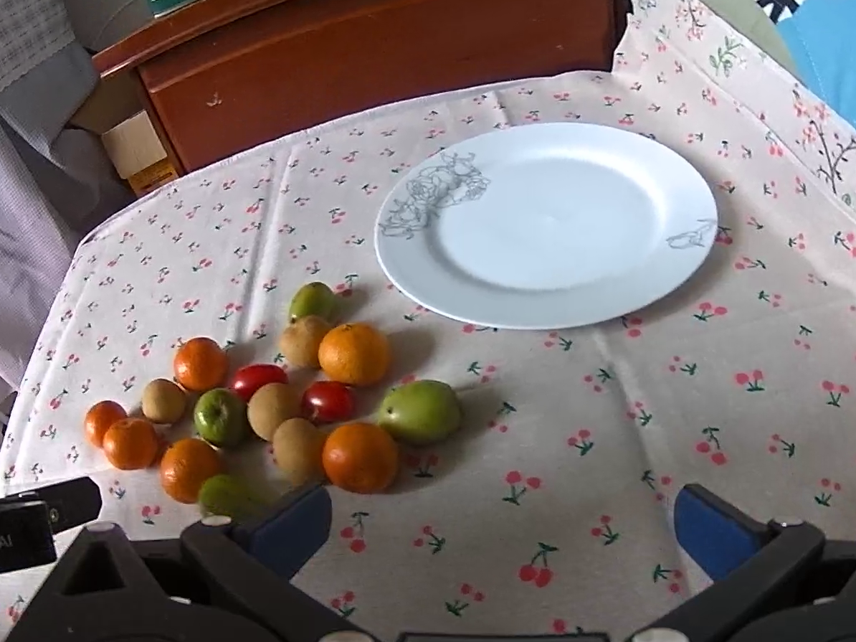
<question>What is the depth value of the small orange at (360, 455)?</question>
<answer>0.204 m</answer>
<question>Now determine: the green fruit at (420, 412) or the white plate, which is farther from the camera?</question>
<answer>The white plate</answer>
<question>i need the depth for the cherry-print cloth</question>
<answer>0.220 m</answer>
